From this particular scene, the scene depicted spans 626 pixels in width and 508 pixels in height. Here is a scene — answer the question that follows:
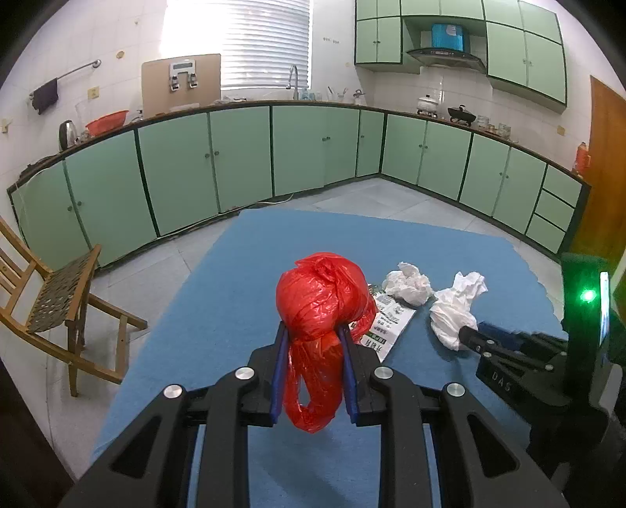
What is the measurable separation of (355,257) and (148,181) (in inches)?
49.29

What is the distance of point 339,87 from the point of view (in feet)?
6.549

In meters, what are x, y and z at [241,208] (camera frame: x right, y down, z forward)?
(-0.482, -0.390, 1.540)

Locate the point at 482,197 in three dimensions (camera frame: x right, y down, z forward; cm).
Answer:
(144.0, -59.0, 162.1)

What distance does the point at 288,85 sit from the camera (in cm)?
151.7

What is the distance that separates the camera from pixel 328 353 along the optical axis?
99mm

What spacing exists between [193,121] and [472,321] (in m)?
1.431

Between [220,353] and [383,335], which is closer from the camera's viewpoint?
[383,335]

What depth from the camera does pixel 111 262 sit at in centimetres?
105.2

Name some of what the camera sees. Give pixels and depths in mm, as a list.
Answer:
- blue mat [235, 305]: 254 mm
- red plastic bag [321, 297]: 114 mm

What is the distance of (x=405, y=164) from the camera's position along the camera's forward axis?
2.074 metres

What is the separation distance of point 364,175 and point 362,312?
2324 millimetres

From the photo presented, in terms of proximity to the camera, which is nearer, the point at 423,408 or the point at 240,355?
the point at 423,408

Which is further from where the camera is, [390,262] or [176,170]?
[176,170]

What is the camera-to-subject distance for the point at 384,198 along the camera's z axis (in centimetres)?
188.1

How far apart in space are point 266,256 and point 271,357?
25.1 centimetres

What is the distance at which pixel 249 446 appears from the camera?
136 millimetres

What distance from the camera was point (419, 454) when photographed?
0.135ft
